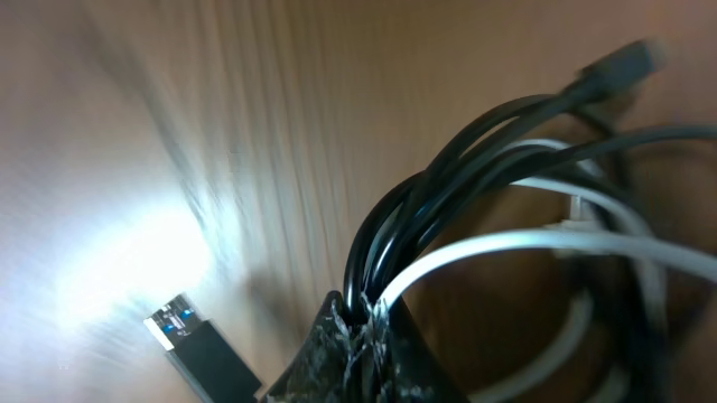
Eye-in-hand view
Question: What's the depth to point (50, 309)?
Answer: ~14.4 cm

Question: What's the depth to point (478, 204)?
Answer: ~13.7 cm

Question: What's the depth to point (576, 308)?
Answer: ~13.5 cm

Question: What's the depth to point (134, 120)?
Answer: ~14.4 cm

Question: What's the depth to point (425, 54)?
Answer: ~14.0 cm

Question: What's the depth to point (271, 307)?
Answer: ~14.1 cm

